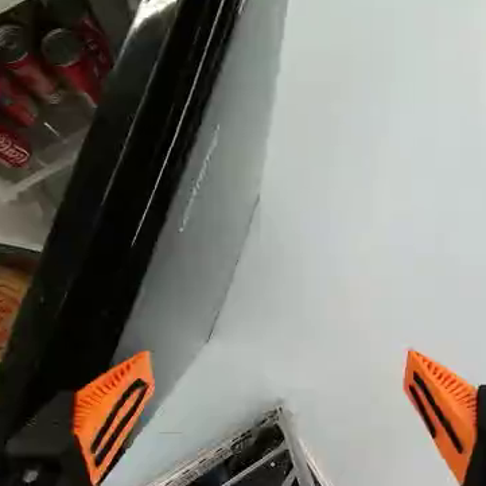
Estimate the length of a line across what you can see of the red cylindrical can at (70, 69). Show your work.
Real size ≈ 4.4 cm
Edge pixels: (62, 77), (86, 56)
Apparent size = √((86 − 62)² + (77 − 56)²) = 32 px
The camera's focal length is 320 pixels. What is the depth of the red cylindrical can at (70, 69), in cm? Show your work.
Distance = focal length × real size ÷ apparent size = 320 × 4.4 ÷ 32 = 44.0 cm
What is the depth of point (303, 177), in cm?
96.3
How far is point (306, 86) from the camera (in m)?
0.97
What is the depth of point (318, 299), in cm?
95.6
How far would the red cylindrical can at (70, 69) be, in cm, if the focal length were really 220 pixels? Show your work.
Distance = focal length × real size ÷ apparent size = 220 × 4.4 ÷ 32 = 30.3 cm
